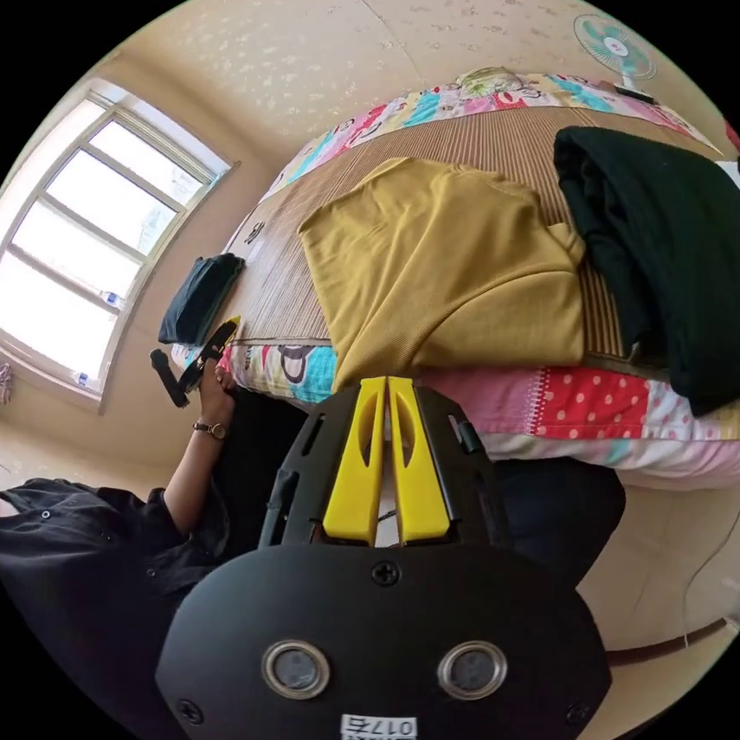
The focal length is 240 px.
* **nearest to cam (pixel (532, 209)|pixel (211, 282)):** Pixel (532, 209)
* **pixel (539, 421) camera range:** 193 mm
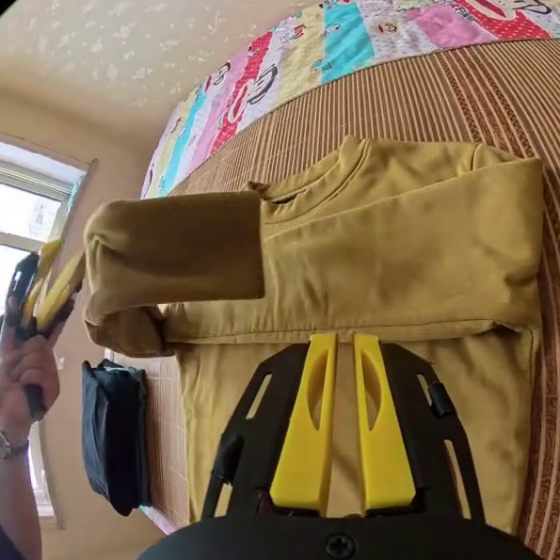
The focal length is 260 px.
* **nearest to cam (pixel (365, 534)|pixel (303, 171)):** Pixel (365, 534)
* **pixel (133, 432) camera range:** 515 mm
